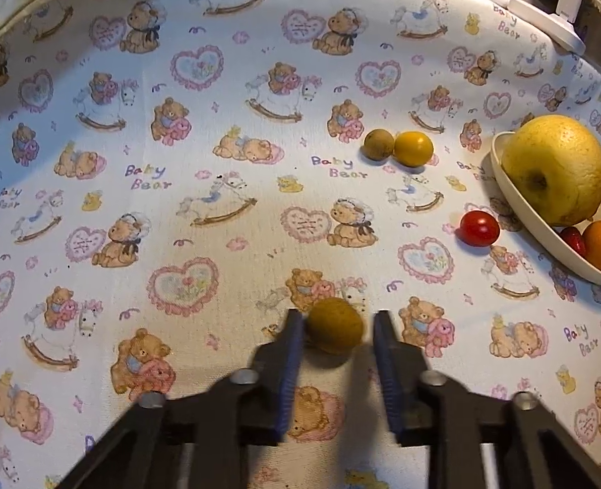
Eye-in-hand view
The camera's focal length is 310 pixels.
[INFO] the spot at x=91, y=89 camera distance: 6.3 in.
[INFO] Euclidean distance the spot at x=91, y=89 to the spot at x=472, y=250: 11.1 in.
[INFO] the spot at x=320, y=397 depth value: 4.5 in.
[INFO] the spot at x=472, y=250 or the spot at x=294, y=128 in front: The spot at x=472, y=250.
[INFO] distance from camera to the spot at x=234, y=241: 6.3 in.
[INFO] the spot at x=326, y=268 observed depth: 6.1 in.
[INFO] the spot at x=278, y=380 z-depth: 3.1 in.
[INFO] direct distance the spot at x=326, y=268–the spot at x=234, y=241: 2.0 in.
